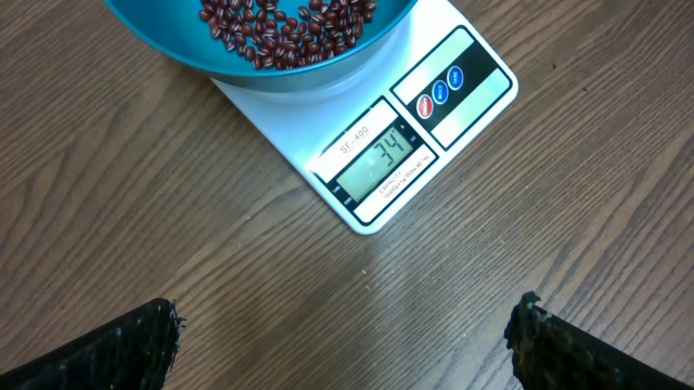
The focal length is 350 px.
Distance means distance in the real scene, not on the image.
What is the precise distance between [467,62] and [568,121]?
0.088 meters

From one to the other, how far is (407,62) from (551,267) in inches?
6.71

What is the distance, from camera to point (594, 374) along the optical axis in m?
0.067

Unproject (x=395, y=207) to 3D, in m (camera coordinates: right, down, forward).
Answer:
(0.030, 0.007, 0.229)

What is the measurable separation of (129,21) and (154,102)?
11.1cm

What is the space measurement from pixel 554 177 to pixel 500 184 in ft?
0.129

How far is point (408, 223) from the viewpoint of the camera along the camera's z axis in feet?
0.795

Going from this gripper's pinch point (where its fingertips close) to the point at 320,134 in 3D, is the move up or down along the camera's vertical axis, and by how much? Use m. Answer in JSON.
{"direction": "up", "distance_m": 0.073}

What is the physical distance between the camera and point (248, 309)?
0.236 metres

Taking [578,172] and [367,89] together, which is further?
[578,172]

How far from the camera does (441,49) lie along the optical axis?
23.1cm

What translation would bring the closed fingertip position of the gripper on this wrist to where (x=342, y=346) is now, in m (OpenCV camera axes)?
(-0.004, 0.066, 0.139)

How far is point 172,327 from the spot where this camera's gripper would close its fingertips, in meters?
0.047

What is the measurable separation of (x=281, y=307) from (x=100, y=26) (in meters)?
0.241

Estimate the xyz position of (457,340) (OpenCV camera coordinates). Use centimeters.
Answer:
(7.3, 9.7, 23.6)

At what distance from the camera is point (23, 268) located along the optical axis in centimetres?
23.7

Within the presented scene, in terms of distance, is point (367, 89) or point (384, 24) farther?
point (367, 89)

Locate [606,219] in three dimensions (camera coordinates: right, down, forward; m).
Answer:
(0.181, 0.016, 0.244)

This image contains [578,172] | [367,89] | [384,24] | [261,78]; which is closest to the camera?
[261,78]

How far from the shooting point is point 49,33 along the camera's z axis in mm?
253

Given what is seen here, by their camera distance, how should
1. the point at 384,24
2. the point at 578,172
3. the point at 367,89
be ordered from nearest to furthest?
the point at 384,24 < the point at 367,89 < the point at 578,172

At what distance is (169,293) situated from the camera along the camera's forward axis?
23.6 cm

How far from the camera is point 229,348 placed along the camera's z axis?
0.765 feet

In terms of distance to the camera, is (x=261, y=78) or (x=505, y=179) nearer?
(x=261, y=78)

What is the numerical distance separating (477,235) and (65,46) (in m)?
0.324

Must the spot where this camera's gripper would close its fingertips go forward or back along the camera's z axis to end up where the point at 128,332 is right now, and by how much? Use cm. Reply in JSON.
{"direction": "back", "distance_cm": 1.9}

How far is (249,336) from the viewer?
0.234 meters
